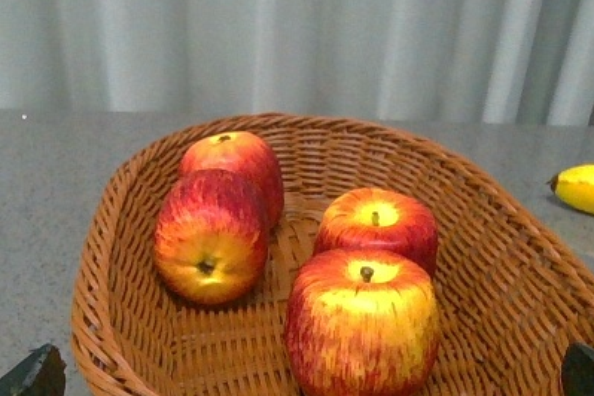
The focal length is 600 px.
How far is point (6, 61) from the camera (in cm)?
65.5
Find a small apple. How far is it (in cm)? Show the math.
Pixel: (238, 152)
Edge pixels: (197, 141), (283, 194)
Apparent span = √((283 − 197)² + (194 − 141)²) = 101 px
Real span ≈ 6.5 cm
Distance = focal length × real span ÷ apparent span = 600 × 6.5 ÷ 101 = 38.6 cm
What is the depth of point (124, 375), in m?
0.213
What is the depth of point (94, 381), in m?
0.211
